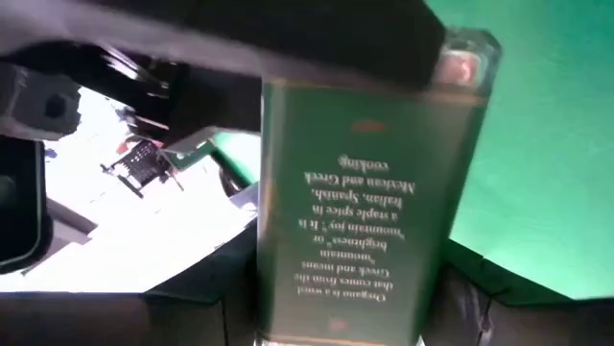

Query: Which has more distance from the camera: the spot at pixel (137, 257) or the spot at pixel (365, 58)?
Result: The spot at pixel (137, 257).
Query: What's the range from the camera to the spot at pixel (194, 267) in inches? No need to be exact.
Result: 3 inches.
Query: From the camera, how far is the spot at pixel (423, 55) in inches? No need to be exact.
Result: 2 inches.
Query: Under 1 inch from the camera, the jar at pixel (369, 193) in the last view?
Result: Nope.
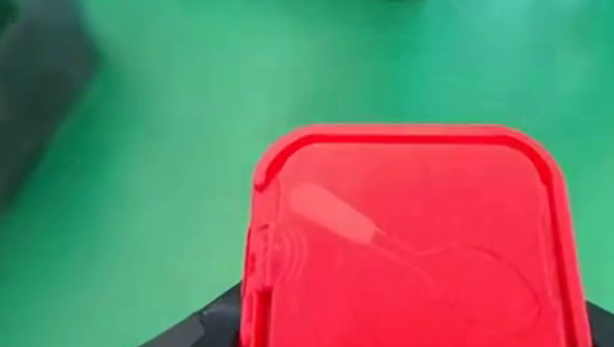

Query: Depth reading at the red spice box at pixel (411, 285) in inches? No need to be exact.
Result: 3 inches.
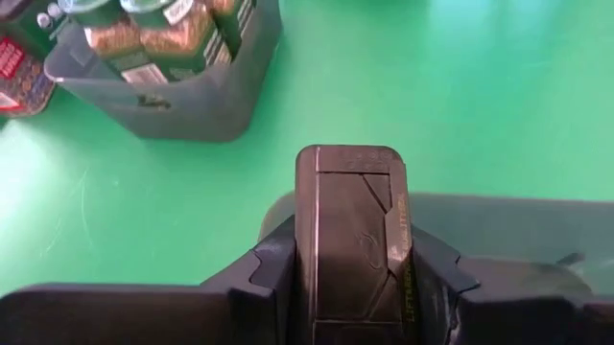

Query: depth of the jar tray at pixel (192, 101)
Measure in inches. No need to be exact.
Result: 9 inches.
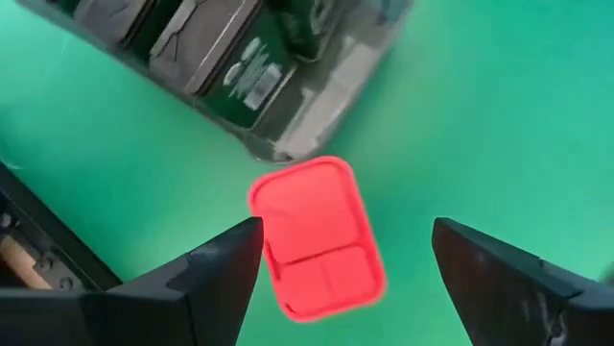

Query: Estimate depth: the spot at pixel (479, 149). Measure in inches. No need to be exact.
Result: 8 inches.
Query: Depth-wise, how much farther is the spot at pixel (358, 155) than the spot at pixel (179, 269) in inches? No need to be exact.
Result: 6 inches.
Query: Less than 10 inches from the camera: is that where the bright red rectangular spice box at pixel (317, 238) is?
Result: Yep.
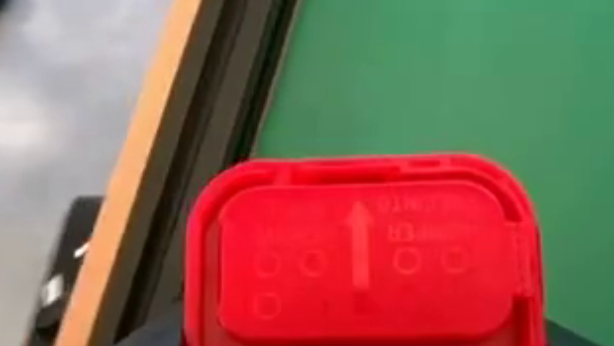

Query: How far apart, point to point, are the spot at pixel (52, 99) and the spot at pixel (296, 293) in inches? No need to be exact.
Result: 45 inches.
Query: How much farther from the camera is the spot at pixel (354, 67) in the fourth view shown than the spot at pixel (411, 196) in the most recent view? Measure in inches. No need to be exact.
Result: 5 inches.
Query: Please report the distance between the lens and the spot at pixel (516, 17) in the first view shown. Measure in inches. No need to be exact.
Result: 4 inches.
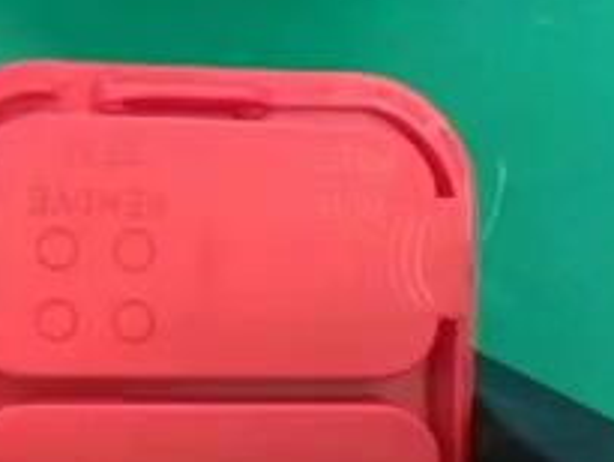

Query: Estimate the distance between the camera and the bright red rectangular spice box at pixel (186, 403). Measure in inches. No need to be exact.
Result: 3 inches.
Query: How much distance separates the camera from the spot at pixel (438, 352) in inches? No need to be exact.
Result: 3 inches.
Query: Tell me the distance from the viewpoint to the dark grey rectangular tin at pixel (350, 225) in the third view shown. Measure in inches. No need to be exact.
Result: 3 inches.
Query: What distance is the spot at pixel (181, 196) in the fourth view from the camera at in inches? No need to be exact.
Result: 9 inches.
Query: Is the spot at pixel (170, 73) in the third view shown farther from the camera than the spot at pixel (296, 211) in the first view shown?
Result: Yep.
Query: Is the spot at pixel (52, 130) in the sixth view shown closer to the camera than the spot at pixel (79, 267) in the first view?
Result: Yep.
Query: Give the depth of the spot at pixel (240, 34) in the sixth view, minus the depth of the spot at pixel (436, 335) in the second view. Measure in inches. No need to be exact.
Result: 5 inches.
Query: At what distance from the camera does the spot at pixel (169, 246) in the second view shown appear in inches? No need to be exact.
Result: 9 inches.
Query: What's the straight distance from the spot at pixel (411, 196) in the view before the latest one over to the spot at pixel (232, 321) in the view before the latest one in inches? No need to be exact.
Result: 1 inch.
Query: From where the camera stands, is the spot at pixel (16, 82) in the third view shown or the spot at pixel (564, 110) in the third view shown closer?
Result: The spot at pixel (564, 110) in the third view shown.
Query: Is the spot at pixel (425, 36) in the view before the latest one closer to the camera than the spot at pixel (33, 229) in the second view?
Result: Yep.
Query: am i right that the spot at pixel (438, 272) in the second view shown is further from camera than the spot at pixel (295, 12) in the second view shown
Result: Nope.
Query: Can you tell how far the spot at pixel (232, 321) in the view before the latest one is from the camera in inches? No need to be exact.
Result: 3 inches.
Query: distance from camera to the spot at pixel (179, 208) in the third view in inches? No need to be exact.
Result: 10 inches.
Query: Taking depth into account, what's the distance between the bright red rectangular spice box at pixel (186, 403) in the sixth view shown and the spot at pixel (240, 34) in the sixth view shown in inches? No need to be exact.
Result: 5 inches.
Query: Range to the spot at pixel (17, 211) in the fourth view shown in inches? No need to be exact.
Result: 9 inches.
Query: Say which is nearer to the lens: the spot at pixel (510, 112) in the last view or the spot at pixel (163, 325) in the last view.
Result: The spot at pixel (163, 325) in the last view.
